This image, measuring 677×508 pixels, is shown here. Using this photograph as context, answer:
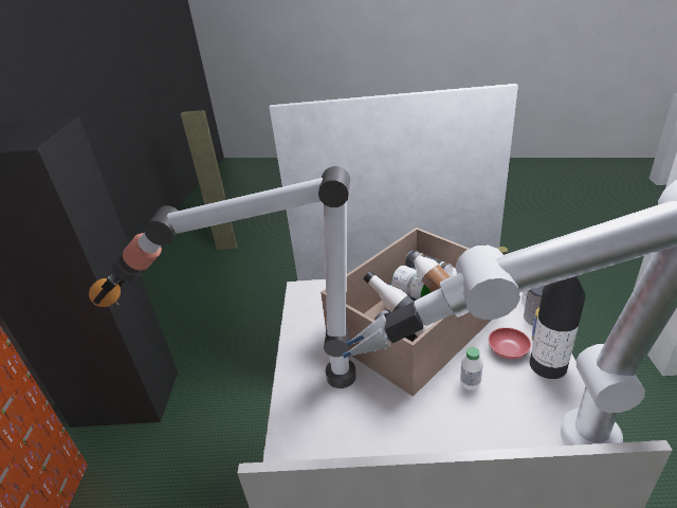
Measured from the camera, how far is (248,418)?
2.314 meters

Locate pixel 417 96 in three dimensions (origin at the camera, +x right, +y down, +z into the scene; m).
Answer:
(0.249, -0.496, 1.564)

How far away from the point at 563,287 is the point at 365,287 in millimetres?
531

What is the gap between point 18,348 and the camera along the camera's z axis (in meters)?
2.259

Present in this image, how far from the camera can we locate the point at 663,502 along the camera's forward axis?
1840mm

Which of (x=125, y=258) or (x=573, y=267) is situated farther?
(x=125, y=258)

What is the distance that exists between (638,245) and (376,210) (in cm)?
110.0

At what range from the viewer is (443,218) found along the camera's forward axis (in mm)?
1813

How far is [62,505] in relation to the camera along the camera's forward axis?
6.515 ft

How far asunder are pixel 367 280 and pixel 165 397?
1573 millimetres

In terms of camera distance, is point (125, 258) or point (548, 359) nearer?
point (125, 258)

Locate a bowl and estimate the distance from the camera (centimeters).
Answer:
(509, 343), 130.1 centimeters

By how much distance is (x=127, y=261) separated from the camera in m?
1.046

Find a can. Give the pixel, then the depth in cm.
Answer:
[409, 283], 133.6 cm

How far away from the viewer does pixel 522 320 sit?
137.5cm

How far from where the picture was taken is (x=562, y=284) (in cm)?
106.9

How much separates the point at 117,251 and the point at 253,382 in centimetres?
93.1

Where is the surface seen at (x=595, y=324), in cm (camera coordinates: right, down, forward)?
(135.9, 37.3, 262.5)

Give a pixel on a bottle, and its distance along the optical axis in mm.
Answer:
[471,369], 1153 mm

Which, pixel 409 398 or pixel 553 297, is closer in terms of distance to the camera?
pixel 553 297
